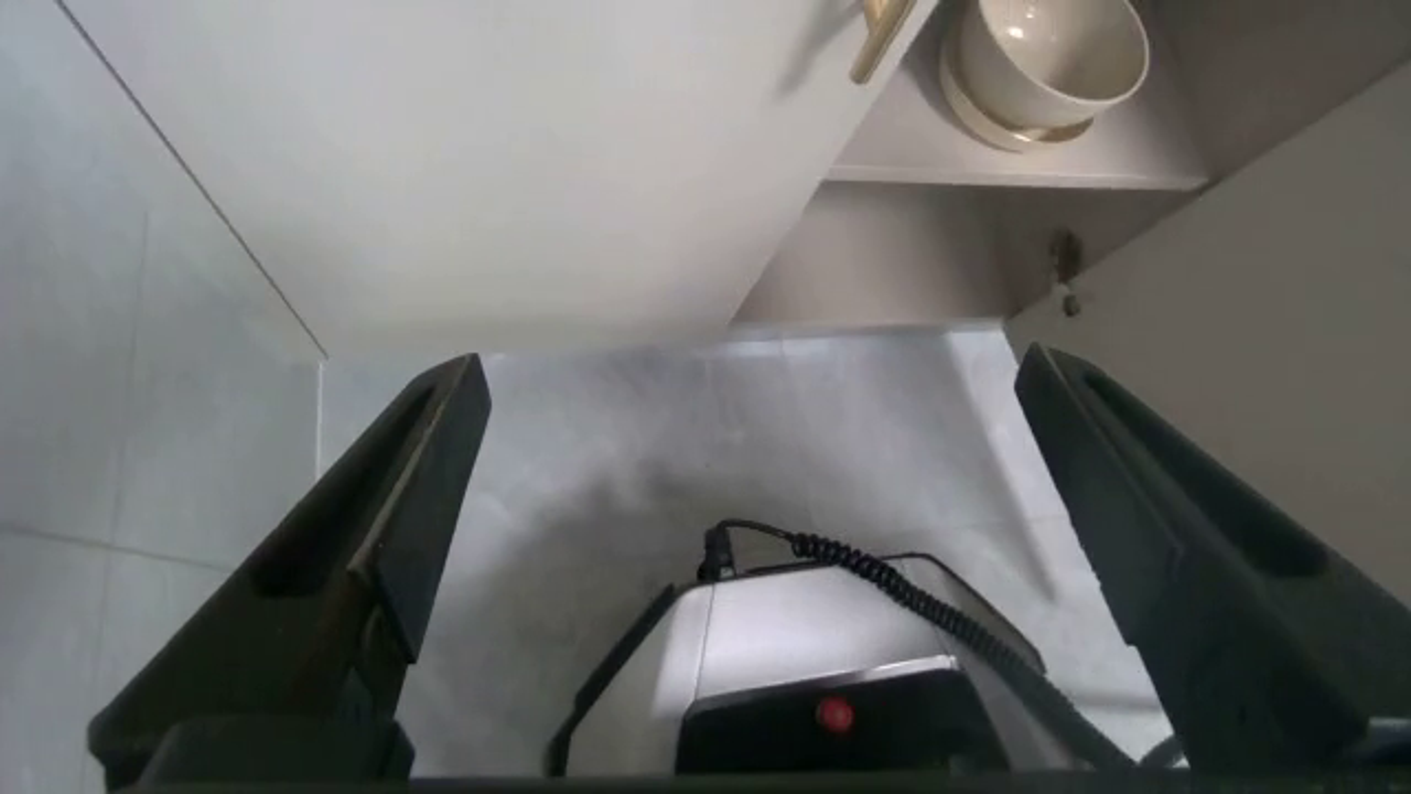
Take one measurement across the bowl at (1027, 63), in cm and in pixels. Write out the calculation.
Physical span ≈ 14.3 cm
Edge pixels: (960, 63), (1147, 63)
Span in pixels = 1147 - 960 = 187 px
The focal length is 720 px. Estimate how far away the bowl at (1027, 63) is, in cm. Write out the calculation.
Depth = focal length × physical span / span in pixels = 720 × 14.3 / 187 = 55.1 cm
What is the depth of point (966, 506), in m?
0.950
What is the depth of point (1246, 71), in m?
0.605
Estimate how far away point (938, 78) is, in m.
0.588
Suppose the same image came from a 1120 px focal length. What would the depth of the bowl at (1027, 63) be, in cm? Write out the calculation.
Depth = focal length × physical span / span in pixels = 1120 × 14.3 / 187 = 85.6 cm
